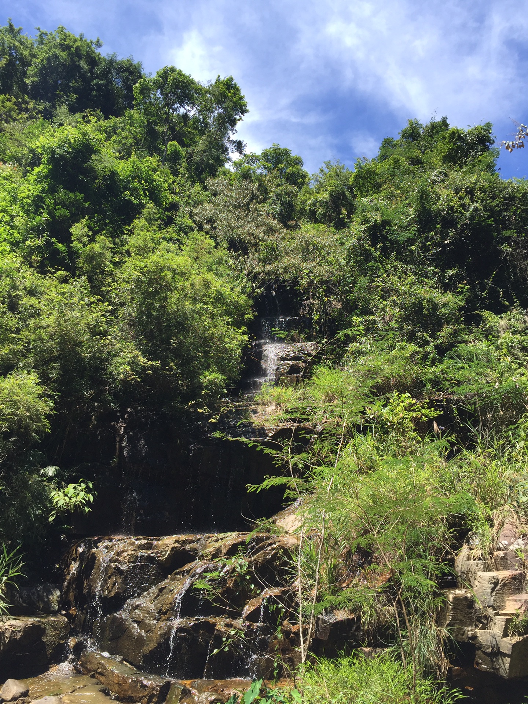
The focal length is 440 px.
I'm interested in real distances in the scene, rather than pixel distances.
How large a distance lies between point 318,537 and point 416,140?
20.8 meters

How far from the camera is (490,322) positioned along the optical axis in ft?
32.8

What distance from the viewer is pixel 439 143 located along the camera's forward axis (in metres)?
16.9

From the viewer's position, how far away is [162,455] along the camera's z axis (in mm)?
9250

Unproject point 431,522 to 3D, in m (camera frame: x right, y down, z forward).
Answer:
(1.72, 1.75, 4.53)

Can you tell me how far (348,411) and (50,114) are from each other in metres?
29.9

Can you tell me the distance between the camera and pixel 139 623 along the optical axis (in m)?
6.10

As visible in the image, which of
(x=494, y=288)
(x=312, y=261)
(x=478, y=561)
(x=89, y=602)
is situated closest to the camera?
(x=478, y=561)

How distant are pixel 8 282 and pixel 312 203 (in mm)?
13866

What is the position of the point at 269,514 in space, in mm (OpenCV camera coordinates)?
(101, 3092, 8391)

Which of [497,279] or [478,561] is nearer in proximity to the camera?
[478,561]

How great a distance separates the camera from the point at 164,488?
8.94 m

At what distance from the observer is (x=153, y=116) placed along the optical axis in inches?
987

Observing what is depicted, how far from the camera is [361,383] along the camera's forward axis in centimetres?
641

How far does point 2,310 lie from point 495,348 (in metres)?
9.93

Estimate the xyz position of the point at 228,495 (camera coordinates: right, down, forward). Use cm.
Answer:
(-71, 283, 875)

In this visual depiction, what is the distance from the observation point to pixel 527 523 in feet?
15.5

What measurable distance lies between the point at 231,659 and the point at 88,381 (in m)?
5.81

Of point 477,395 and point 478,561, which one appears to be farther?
point 477,395

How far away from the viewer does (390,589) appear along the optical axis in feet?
15.8

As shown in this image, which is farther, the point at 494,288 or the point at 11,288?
the point at 494,288

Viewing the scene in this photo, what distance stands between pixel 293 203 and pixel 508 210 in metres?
10.2

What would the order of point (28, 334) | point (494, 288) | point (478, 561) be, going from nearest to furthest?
point (478, 561) < point (28, 334) < point (494, 288)
